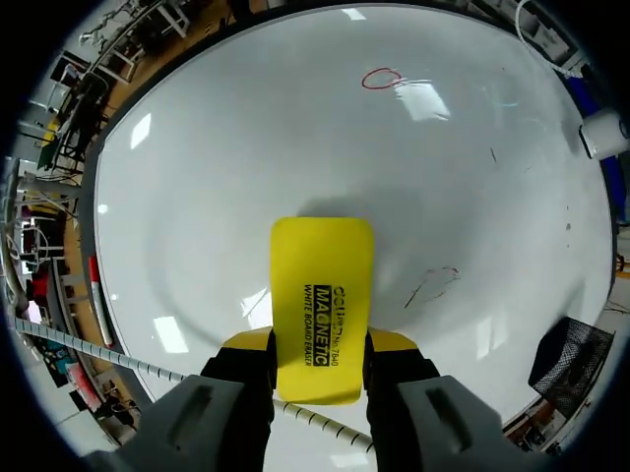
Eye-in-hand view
Question: Farther one, the faint red stroke at <439, 294> or the yellow eraser at <322, 285>?
Answer: The faint red stroke

Question: checking depth order, the point at <360, 302> or the point at <433, 260> nearer the camera?
Answer: The point at <360, 302>

Question: Has the point at <316, 116> got more than 0.071 m of space between it and the camera?
Answer: Yes

Question: Please report the distance between the lens and the point at <187, 214>.
Answer: 0.136 m

Question: whats closer to the camera the point at <363, 169> or the point at <310, 290>
Answer: The point at <310, 290>

Question: what depth is the point at <281, 151> at
Answer: 0.127 m

Question: Calculate the distance from the faint red stroke at <439, 294> to the yellow eraser at <322, 285>.
Answer: 0.081 m

